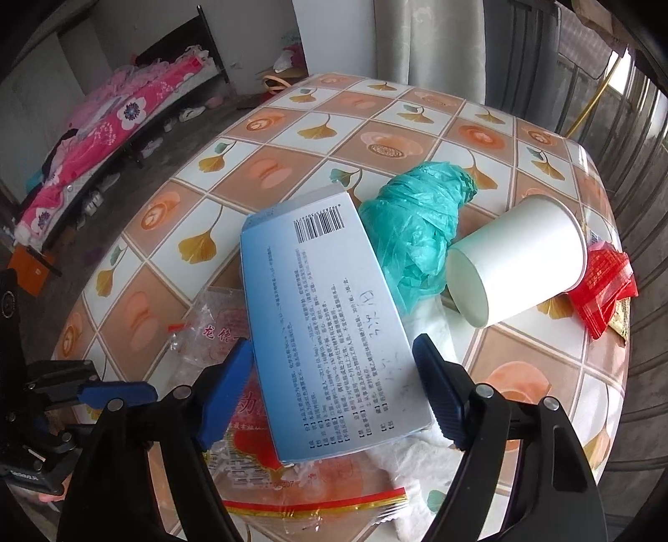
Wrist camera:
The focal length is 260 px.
Check: pixel <393, 77> nearer than 44 inches to camera? True or false?

True.

Check: pixel <122, 345> nearer than 15 inches to camera? True or false?

True.

Check: pixel <302, 154> nearer than 20 inches to camera? True or false?

True.

